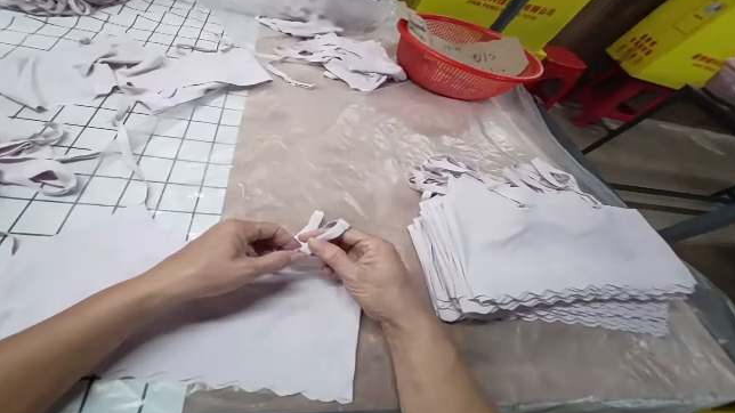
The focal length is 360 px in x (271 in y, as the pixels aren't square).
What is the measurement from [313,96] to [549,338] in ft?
1.71

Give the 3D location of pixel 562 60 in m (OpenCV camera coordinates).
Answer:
(1.082, -1.103, 2.117)

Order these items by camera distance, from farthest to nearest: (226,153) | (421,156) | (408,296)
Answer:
1. (421,156)
2. (226,153)
3. (408,296)

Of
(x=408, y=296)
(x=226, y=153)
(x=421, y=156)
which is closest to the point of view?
(x=408, y=296)

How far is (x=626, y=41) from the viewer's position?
2117mm

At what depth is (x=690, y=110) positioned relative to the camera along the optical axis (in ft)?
5.30

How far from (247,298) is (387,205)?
227 mm

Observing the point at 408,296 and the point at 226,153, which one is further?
the point at 226,153

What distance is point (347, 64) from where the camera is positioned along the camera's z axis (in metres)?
0.64

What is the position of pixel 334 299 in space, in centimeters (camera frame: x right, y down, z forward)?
(-3.5, 11.8, 36.3)

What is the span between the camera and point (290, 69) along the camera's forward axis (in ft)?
1.99

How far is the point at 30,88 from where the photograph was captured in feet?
1.25

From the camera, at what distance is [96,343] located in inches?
9.00

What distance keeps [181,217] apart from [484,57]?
0.77 metres

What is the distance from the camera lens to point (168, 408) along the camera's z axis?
0.868 ft

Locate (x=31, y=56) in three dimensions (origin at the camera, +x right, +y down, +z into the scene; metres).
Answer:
(-0.450, -0.267, 0.408)

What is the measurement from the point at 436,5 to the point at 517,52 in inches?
36.05

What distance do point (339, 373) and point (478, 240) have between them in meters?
0.21

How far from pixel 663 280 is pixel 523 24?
1639mm

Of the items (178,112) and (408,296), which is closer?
(408,296)

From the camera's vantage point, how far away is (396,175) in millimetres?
510

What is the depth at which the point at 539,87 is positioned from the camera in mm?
2272
